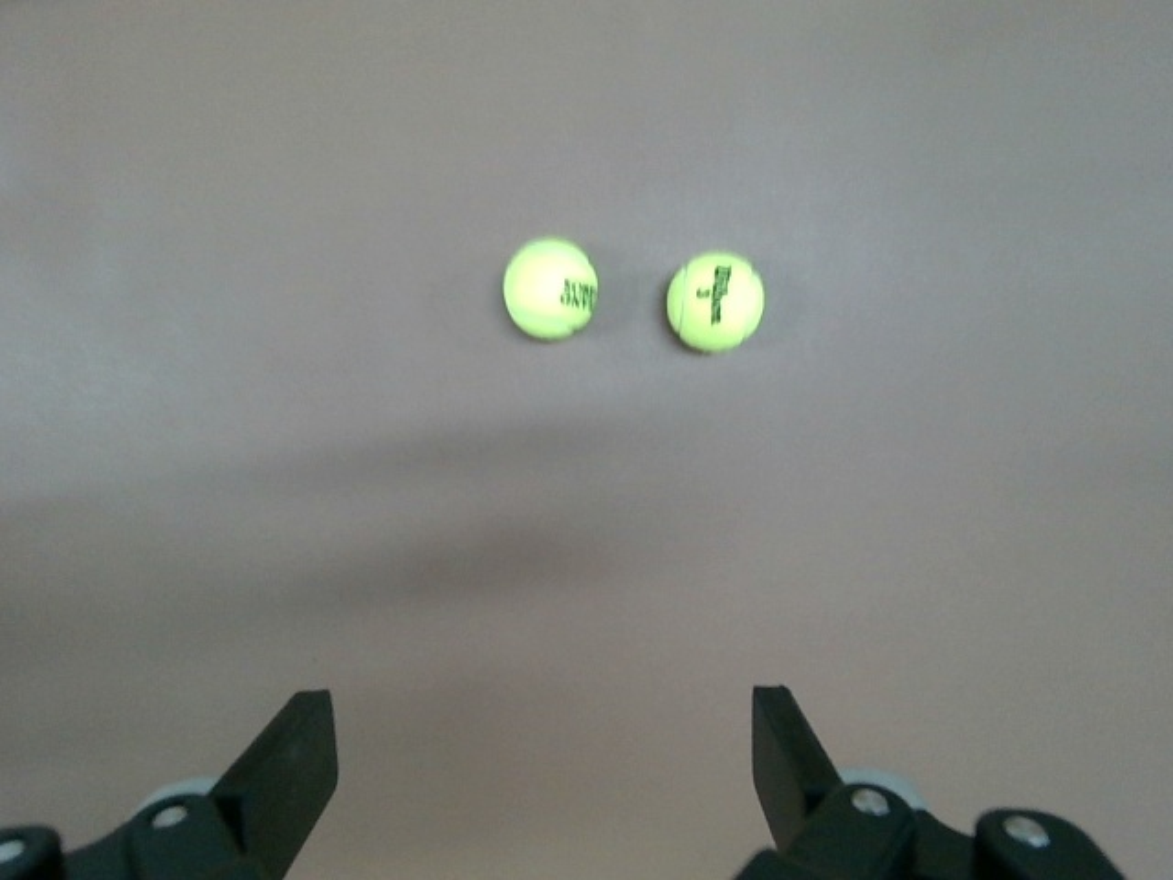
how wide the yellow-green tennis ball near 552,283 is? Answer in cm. 6.4 centimetres
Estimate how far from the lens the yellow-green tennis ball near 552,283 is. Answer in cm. 48.5 centimetres
